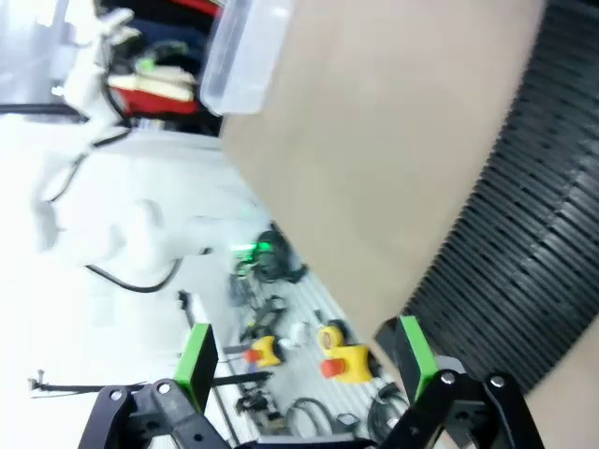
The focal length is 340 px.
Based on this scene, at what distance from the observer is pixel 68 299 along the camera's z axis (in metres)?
1.889

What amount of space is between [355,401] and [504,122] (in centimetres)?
61.0

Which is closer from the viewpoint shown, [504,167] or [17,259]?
[504,167]

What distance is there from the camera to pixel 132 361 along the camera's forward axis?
2.185 m

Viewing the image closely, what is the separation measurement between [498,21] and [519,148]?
0.522 feet

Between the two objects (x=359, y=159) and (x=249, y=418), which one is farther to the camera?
(x=249, y=418)

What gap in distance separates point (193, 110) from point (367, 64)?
5.796ft

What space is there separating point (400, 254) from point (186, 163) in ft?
5.638

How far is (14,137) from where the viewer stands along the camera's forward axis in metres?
1.394

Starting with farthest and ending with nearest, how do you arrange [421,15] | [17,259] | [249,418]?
[17,259] > [249,418] > [421,15]

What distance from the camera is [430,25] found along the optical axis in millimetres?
361

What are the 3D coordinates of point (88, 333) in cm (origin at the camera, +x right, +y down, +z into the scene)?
(-150.5, 71.7, 200.2)

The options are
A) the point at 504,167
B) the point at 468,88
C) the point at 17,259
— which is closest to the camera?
the point at 504,167

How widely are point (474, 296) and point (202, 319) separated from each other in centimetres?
112.8

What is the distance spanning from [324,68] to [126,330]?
2262mm

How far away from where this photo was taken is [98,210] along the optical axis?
5.726 feet

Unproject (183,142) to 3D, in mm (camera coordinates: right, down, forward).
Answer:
(-770, -596, 2098)

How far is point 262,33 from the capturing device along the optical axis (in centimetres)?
62.7

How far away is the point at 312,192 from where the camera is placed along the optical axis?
0.581 metres

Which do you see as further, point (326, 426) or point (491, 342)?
point (326, 426)

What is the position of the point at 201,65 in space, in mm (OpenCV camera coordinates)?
(-549, -935, 1672)

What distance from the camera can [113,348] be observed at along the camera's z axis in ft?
6.920

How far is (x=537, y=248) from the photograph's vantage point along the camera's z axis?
256 mm
